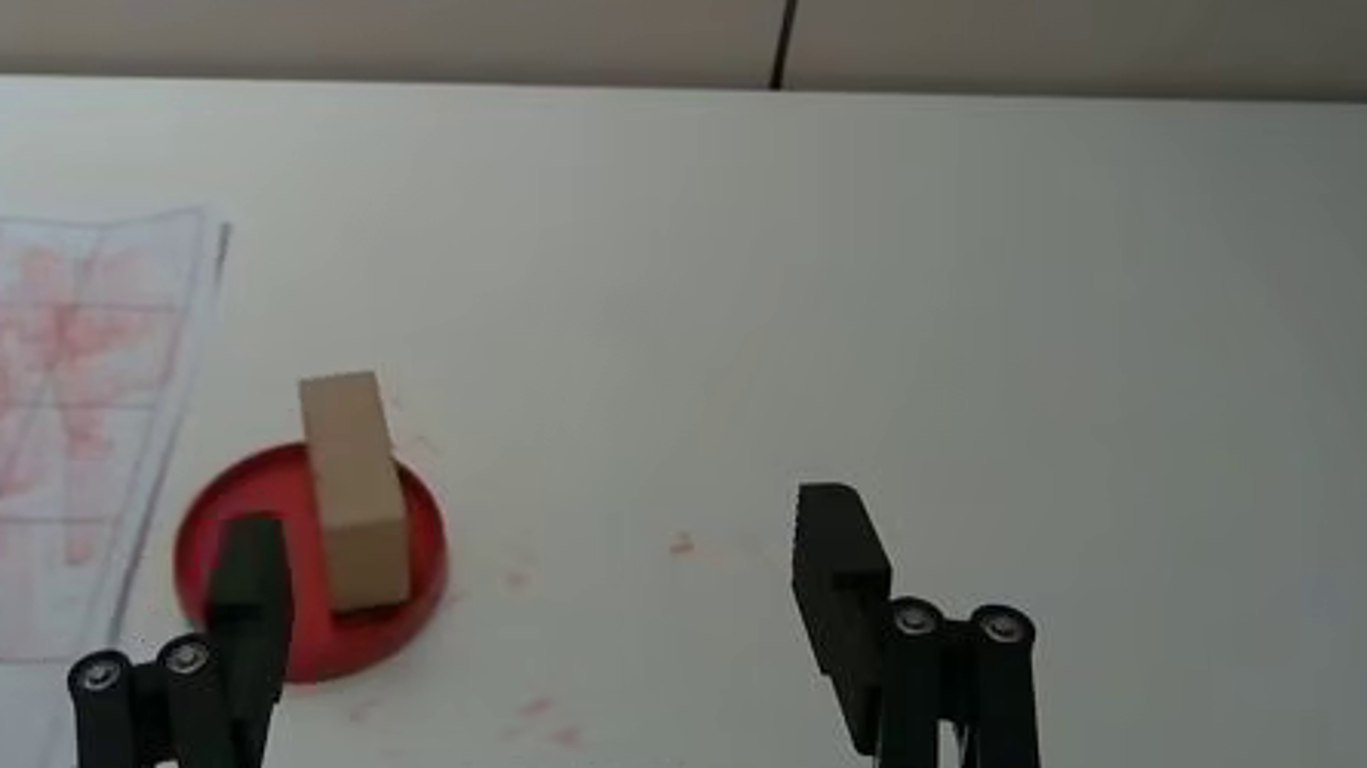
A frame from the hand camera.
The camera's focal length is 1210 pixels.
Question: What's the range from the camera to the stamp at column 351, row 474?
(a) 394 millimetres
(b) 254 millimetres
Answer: (b) 254 millimetres

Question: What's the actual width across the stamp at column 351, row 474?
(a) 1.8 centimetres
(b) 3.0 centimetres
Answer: (a) 1.8 centimetres

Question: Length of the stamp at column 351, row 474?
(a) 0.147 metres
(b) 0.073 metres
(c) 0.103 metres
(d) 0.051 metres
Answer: (d) 0.051 metres

